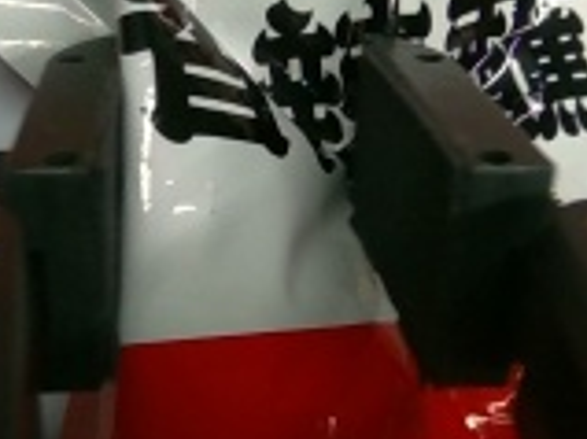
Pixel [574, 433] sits 69 mm from the camera.
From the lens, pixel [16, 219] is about 70 mm away.
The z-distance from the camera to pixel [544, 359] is 74 mm.
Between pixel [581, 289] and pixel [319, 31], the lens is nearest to pixel [581, 289].
